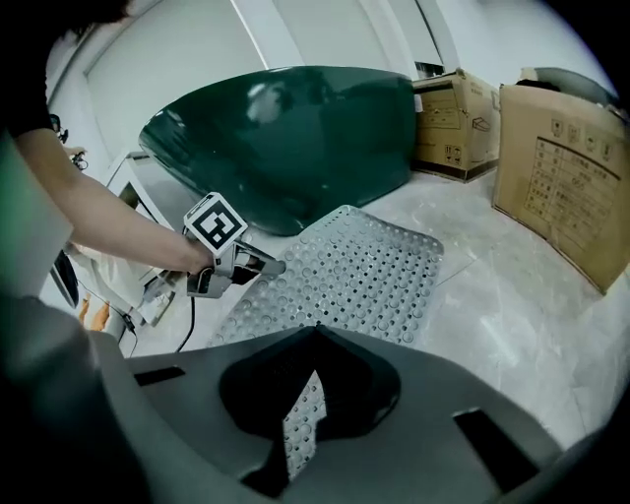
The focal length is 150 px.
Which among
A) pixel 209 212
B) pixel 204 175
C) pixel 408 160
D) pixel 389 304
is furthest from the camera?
pixel 408 160

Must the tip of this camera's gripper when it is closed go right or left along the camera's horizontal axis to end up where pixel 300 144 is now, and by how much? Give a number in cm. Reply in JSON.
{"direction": "left", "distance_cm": 3.8}

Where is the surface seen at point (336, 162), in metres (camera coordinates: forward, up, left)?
(0.469, 0.320, -0.071)

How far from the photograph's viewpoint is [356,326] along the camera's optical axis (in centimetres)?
29.7

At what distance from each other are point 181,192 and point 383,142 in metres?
1.115

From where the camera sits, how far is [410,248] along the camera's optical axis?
1.218 ft

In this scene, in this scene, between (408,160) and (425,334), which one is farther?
(408,160)

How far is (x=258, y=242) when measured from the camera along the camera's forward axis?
2.469ft

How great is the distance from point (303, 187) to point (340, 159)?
0.162 meters

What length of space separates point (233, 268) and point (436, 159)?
1.045m

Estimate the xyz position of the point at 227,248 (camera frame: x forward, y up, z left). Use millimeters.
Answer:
(197, 9, 127)

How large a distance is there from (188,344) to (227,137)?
703mm

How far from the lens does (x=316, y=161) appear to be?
0.444 m

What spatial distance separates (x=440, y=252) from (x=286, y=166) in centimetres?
50.9

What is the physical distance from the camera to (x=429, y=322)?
24.6cm

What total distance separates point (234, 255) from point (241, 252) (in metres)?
0.016

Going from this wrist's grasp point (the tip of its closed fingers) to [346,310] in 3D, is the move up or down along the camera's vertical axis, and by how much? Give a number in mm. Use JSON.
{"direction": "down", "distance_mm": 77}

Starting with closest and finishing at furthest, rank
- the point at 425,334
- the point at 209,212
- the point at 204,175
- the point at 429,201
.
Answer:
the point at 209,212, the point at 425,334, the point at 204,175, the point at 429,201

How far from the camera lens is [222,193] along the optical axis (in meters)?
0.457

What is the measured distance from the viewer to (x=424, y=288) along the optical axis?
29.4 cm

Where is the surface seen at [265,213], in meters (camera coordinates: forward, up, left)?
(0.550, 0.161, 0.195)

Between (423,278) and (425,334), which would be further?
(423,278)

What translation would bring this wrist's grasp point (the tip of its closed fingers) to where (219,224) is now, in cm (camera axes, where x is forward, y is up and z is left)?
(7.8, 9.4, 12.8)

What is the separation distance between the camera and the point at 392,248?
15.54 inches

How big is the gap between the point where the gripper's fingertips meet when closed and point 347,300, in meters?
0.260

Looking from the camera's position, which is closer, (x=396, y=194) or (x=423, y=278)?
(x=423, y=278)

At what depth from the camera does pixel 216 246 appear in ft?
0.608
